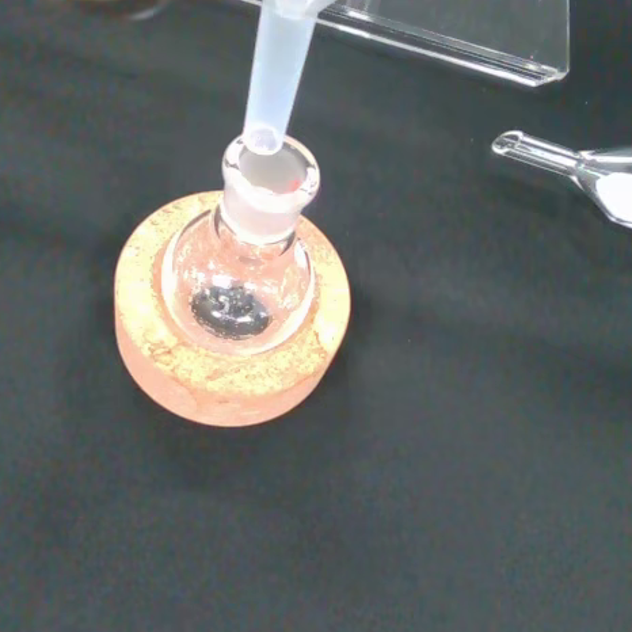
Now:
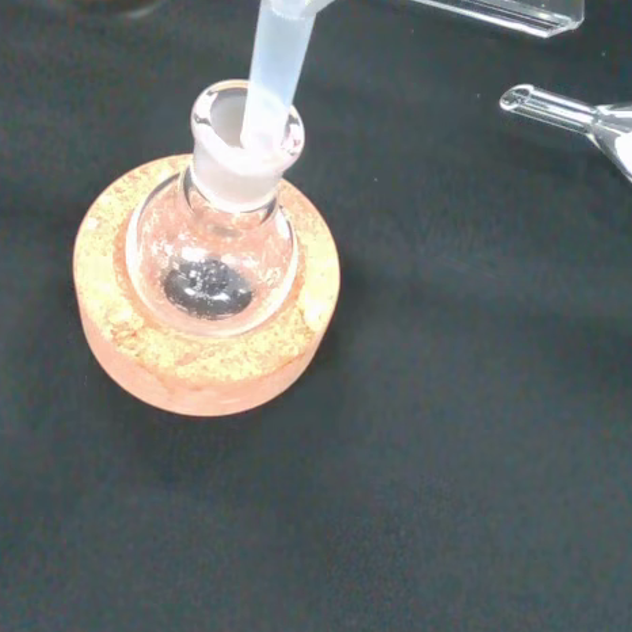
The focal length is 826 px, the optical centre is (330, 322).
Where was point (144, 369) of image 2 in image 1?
[177, 383]
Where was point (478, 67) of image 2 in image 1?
[472, 113]
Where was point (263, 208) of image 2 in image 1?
[284, 240]
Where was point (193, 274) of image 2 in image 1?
[222, 299]
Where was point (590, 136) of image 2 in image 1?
[574, 178]
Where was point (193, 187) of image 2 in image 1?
[222, 222]
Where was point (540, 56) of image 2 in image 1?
[528, 102]
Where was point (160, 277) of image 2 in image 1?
[192, 301]
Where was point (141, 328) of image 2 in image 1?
[175, 347]
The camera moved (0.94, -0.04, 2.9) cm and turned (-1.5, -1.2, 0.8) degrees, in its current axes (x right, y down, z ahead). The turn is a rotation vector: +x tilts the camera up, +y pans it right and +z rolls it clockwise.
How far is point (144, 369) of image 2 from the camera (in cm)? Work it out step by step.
In image 1: (177, 383)
Lens distortion: small
Corrected for the turn = (177, 383) rotated by (1.5, 1.2, -0.8) degrees = (196, 363)
Disparity in x = 196 - 144 = 52 px
Pixels from centre = 196 - 330 = -134 px
Depth = (focal length · move right - pixels from centre · move ahead) / disparity = (826 · 0.94 - (-134) · 2.9) / 52 = (776.44 - (-388.6)) / 52 = 1165.04 / 52 = 22.4 cm
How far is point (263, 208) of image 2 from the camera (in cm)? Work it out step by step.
In image 1: (284, 240)
Lens distortion: small
Corrected for the turn = (284, 240) rotated by (1.5, 1.2, -0.8) degrees = (300, 219)
Disparity in x = 300 - 263 = 37 px
Pixels from centre = 300 - 330 = -30 px
Depth = (focal length · move right - pixels from centre · move ahead) / disparity = (826 · 0.94 - (-30) · 2.9) / 37 = (776.44 - (-87)) / 37 = 863.44 / 37 = 23.3 cm
